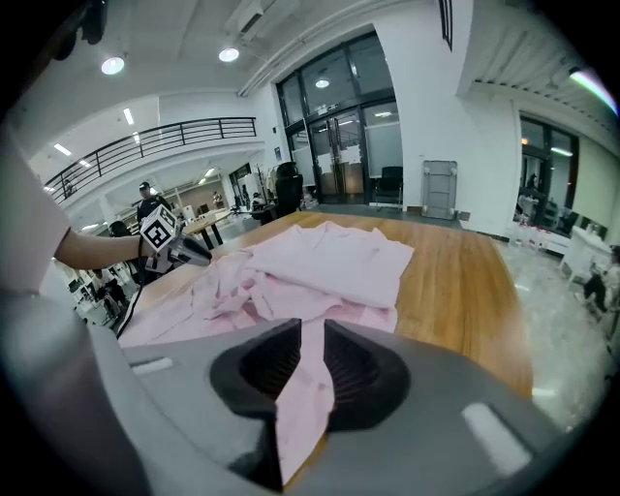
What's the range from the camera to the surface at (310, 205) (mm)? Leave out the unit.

4472

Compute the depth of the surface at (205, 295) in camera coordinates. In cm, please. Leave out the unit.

31.1

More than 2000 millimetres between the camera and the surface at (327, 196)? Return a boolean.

True

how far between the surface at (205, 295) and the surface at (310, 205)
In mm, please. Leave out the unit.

4411

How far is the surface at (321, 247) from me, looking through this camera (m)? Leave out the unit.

0.452

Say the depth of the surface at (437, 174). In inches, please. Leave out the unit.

81.3

